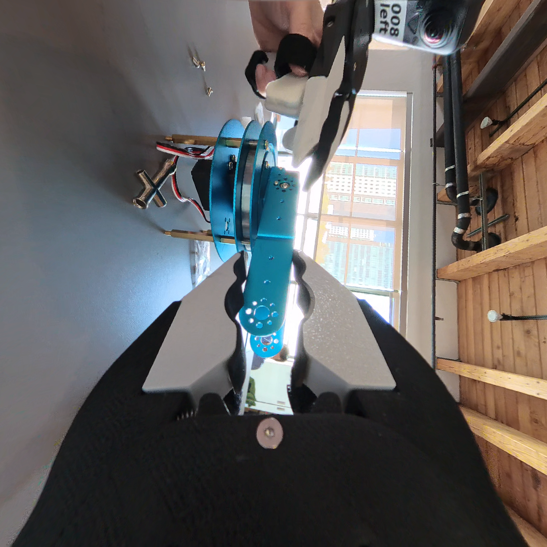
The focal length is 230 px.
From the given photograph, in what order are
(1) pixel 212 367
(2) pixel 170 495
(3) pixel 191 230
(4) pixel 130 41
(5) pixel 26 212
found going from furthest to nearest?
1. (3) pixel 191 230
2. (4) pixel 130 41
3. (5) pixel 26 212
4. (1) pixel 212 367
5. (2) pixel 170 495

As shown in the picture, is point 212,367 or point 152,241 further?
point 152,241

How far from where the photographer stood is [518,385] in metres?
1.931

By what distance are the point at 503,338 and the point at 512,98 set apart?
9.341ft

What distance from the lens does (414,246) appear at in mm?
3473

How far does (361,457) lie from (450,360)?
12.055 feet

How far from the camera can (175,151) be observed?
0.157 meters

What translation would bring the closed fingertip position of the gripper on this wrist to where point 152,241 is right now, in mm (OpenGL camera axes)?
(-89, 11, -19)

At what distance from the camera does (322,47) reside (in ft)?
0.563

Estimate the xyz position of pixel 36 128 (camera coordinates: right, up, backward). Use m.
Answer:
(-0.095, 0.058, -0.092)

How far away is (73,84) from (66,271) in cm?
8.6

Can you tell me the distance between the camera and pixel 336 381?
0.065 meters

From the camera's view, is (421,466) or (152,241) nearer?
(421,466)

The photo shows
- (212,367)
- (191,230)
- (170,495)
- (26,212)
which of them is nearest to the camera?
(170,495)

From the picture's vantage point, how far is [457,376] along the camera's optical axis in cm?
301.1

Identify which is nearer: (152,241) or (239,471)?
(239,471)

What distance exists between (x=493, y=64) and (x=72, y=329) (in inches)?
170.97

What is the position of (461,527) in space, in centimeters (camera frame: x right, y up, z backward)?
(3.1, -4.2, -3.8)

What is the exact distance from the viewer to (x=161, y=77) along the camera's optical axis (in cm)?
16.0

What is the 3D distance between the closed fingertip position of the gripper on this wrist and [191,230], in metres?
0.113

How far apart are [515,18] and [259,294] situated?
16.902 ft

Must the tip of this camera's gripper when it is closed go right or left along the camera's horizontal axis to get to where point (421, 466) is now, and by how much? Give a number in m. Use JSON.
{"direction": "right", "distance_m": 0.031}

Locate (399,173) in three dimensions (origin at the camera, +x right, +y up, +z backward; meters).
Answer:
(2.216, 1.765, -4.034)

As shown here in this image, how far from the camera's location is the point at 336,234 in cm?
392.0

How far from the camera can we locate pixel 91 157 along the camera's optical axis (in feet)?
0.382

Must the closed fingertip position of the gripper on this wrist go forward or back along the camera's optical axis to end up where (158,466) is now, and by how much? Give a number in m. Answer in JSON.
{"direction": "back", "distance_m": 0.108}

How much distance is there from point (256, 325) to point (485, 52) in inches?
215.83
